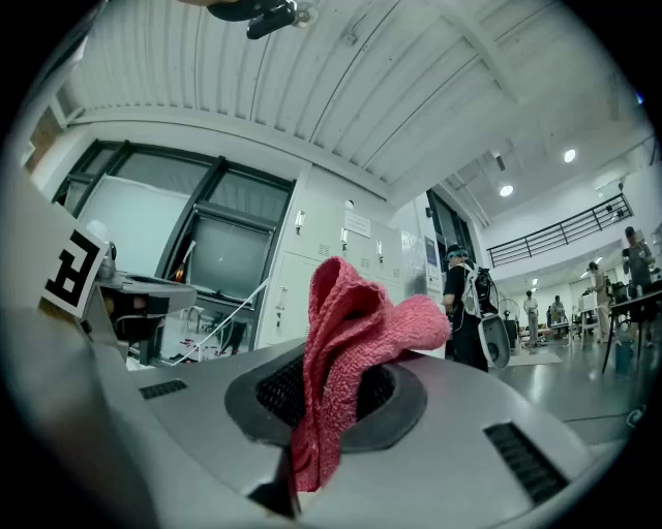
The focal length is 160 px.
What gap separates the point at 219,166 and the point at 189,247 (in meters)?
0.979

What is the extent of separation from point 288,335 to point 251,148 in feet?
6.191

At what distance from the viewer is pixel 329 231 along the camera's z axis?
0.927 m

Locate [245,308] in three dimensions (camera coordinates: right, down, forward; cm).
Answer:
(-73.2, 40.6, 119.7)

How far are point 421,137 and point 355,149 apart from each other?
76.9cm

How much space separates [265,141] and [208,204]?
0.914 meters

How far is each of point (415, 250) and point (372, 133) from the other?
1.346 metres

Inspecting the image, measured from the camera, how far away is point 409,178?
5.661 ft

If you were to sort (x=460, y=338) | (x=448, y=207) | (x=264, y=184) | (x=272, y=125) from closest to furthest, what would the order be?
(x=460, y=338) < (x=272, y=125) < (x=264, y=184) < (x=448, y=207)

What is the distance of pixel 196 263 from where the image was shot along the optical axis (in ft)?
4.167

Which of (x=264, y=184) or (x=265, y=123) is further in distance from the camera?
(x=264, y=184)

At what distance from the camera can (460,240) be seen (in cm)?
419.9

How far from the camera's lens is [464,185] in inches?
149.20

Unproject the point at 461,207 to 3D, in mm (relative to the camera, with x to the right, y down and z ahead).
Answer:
(4546, -1880, 4323)

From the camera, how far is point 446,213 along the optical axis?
4211 millimetres

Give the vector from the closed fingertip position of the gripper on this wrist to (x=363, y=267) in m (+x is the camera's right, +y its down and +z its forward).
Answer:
(0.210, -0.014, 0.862)

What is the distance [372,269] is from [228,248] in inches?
55.01

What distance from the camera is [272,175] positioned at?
5.664 feet

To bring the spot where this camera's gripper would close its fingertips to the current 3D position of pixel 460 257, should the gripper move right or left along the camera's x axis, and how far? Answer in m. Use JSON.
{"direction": "right", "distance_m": 1.243}

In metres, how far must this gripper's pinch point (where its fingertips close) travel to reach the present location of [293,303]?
0.654

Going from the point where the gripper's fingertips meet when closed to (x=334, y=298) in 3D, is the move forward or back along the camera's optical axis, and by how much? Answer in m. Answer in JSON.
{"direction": "back", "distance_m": 0.034}

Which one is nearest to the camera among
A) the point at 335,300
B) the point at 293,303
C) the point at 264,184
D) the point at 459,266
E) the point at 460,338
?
the point at 335,300

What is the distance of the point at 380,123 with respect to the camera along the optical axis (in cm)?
126.6

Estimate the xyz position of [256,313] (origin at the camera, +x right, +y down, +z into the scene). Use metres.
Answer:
(-0.650, 0.455, 1.224)

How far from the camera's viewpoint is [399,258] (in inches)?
45.48

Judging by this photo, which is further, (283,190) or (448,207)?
(448,207)

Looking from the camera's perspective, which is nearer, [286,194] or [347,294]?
[347,294]
